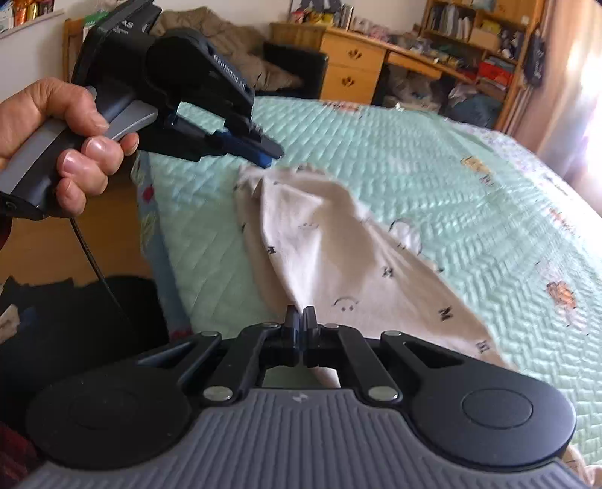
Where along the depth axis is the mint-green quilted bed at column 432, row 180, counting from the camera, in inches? About 16.2 in from the camera.
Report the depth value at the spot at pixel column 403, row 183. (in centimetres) I'd say 37.4 cm.
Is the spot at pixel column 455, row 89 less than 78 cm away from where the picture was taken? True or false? False.
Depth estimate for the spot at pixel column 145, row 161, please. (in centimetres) Looks like 31.3 cm.
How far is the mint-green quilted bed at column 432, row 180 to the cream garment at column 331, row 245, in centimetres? About 29.9 cm apart.
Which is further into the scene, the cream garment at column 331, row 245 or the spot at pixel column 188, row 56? The cream garment at column 331, row 245, I'd say.
